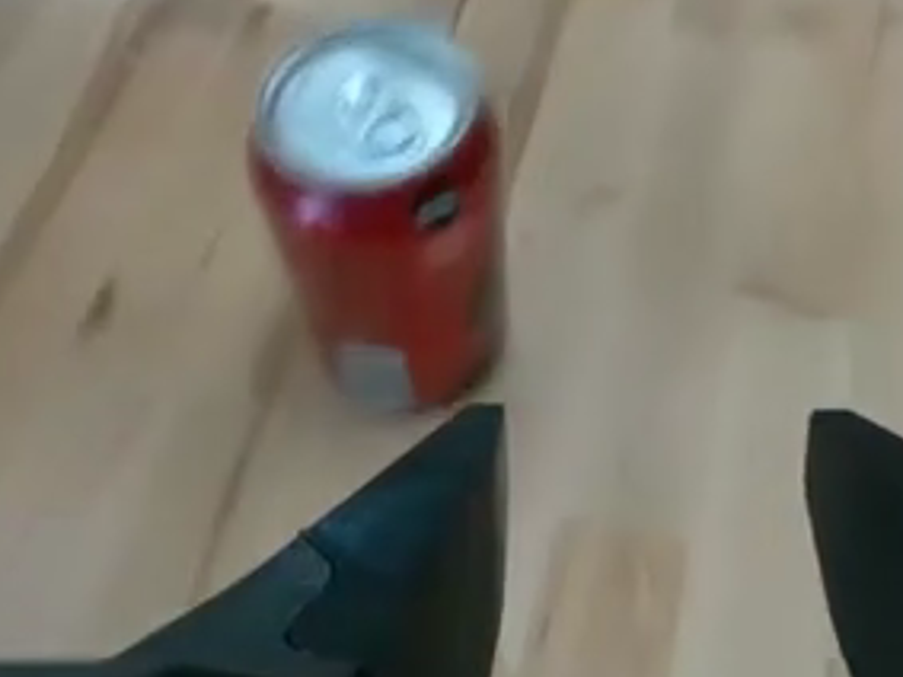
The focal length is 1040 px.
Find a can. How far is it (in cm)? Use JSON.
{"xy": [374, 132], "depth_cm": 25.0}
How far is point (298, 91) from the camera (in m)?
0.255
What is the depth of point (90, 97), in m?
0.412
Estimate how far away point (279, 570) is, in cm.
6.9
